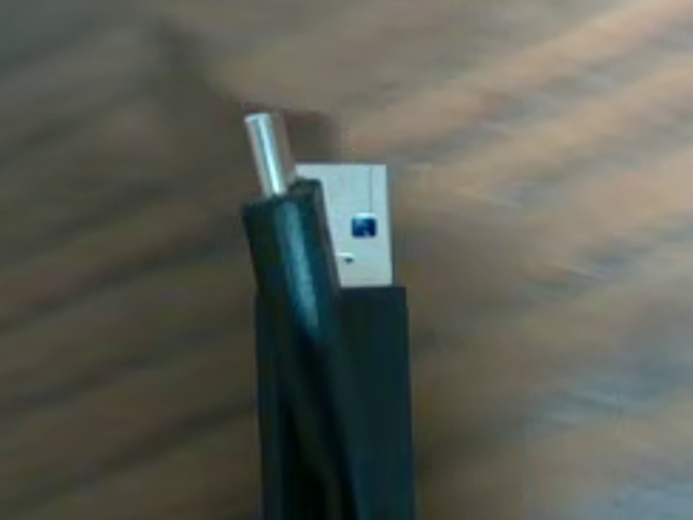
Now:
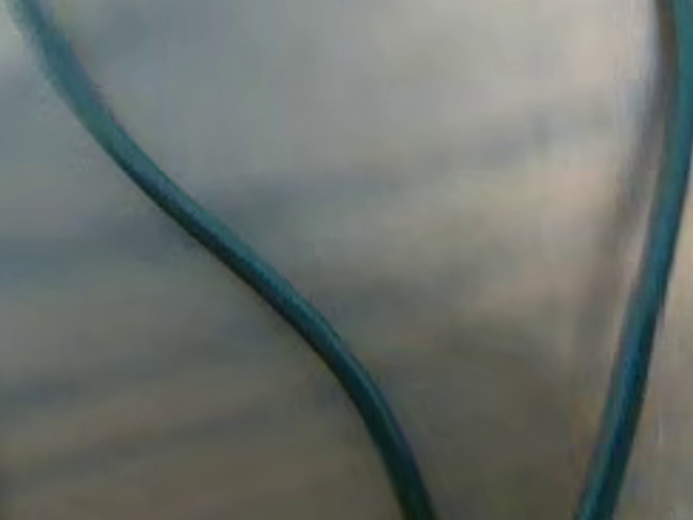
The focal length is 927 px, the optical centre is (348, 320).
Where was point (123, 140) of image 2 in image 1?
out of view
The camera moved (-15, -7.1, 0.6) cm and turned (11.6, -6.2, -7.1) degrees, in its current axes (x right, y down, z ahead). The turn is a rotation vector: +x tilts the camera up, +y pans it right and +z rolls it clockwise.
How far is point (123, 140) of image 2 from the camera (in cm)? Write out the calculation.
In image 1: out of view, so can't triangulate
Estimated depth ~ 17.7 cm
